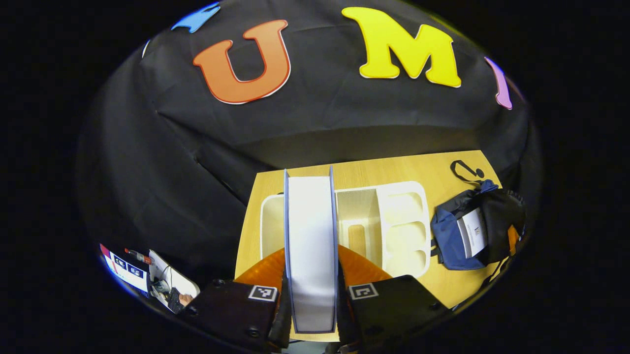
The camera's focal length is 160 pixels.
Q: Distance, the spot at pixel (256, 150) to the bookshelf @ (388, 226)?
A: 0.491 m
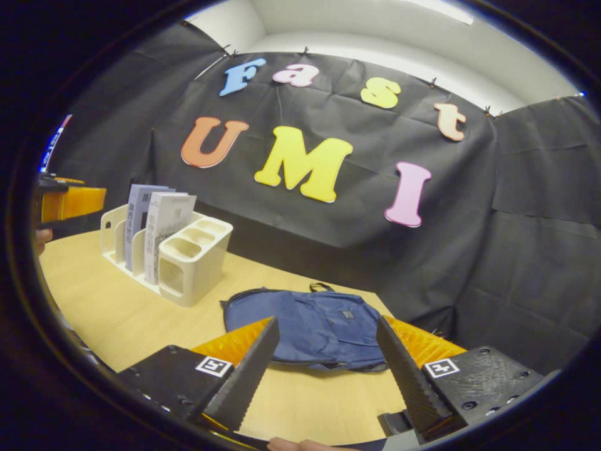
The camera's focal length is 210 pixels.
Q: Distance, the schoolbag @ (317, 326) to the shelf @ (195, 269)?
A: 0.282 m
